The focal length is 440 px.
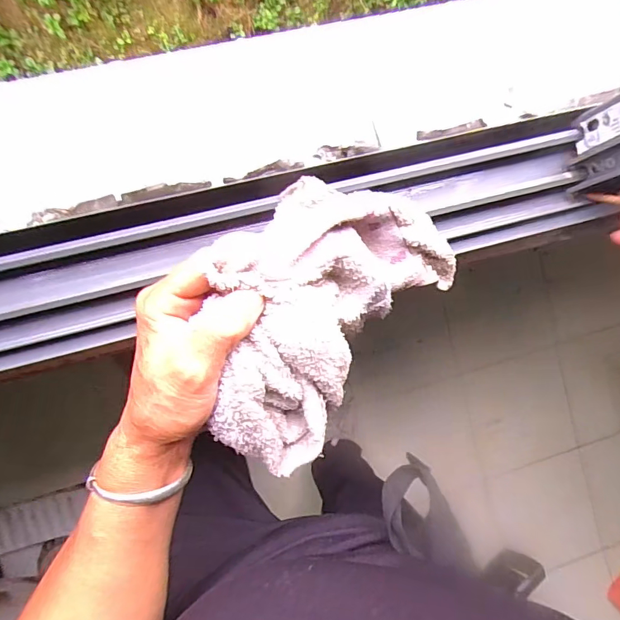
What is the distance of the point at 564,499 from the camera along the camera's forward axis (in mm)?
1292

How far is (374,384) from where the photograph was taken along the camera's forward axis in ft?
3.921

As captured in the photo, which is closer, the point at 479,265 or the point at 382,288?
the point at 382,288

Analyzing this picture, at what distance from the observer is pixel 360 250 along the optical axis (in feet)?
0.902

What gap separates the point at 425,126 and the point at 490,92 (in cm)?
6.1

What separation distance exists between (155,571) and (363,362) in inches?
36.97

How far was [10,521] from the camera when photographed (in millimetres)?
1133

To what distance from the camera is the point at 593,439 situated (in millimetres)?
1301

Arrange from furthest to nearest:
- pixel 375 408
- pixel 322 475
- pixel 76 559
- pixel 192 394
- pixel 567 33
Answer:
pixel 375 408 → pixel 322 475 → pixel 567 33 → pixel 76 559 → pixel 192 394

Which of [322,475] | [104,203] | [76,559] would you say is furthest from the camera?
[322,475]

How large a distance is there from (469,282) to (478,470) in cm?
51.6

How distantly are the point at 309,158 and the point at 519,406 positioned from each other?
3.788 feet

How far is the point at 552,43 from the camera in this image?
362mm

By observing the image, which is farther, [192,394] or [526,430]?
[526,430]

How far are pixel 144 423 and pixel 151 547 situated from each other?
3.69 inches

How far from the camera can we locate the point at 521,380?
124.7 cm

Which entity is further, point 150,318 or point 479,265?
point 479,265

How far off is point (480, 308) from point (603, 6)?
95.8cm

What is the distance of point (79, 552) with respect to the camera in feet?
0.844

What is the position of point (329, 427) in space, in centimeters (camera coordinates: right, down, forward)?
(4.7, 28.6, 108.7)

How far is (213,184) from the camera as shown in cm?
31.3

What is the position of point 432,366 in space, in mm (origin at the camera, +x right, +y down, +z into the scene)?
(340, 157, 1233)

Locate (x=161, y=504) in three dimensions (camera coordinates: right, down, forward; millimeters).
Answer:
(-91, 119, 272)
